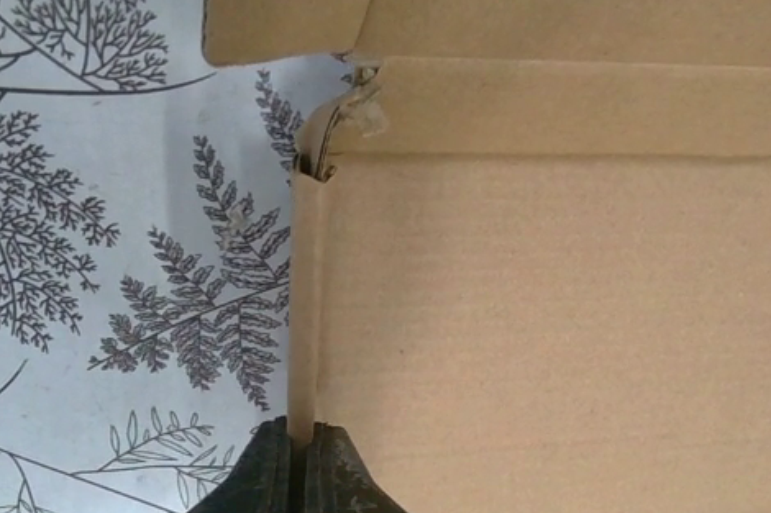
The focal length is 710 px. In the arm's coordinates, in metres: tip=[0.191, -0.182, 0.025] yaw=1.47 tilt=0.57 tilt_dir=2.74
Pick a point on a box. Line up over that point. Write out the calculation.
Box: at (650, 245)
Where the gripper would land: (295, 408)
Gap right in the image ~ 0.084 m
Gap up in the image ~ 0.037 m
Image right, in the arm's axes = (cos(yaw), sin(yaw)) = (cos(1.47), sin(1.47)) = (0.101, 0.995)
Image up, in the arm's axes = (-sin(yaw), cos(yaw)) = (-0.995, 0.101)
Move = gap right * image right + gap up * image up = 0.084 * (0.101, 0.995) + 0.037 * (-0.995, 0.101) = (-0.028, 0.087) m
Goal = tip + move = (0.191, -0.182) + (-0.028, 0.087) = (0.163, -0.095) m
Distance to move = sqrt((-0.028)**2 + 0.087**2) = 0.091 m
Lined up to begin with (within 0.02 m)? 0.091 >= 0.02, so no
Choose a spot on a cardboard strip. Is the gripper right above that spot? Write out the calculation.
Cardboard strip: at (471, 107)
Where the gripper would land: (295, 408)
Gap right in the image ~ 0.036 m
Gap up in the image ~ 0.067 m
Image right, in the arm's axes = (cos(yaw), sin(yaw)) = (cos(1.47), sin(1.47)) = (0.101, 0.995)
Image up, in the arm's axes = (-sin(yaw), cos(yaw)) = (-0.995, 0.101)
Move = gap right * image right + gap up * image up = 0.036 * (0.101, 0.995) + 0.067 * (-0.995, 0.101) = (-0.063, 0.043) m
Goal = tip + move = (0.191, -0.182) + (-0.063, 0.043) = (0.128, -0.139) m
Distance to move = sqrt((-0.063)**2 + 0.043**2) = 0.076 m
Lined up (within 0.02 m)? 0.076 >= 0.02, so no
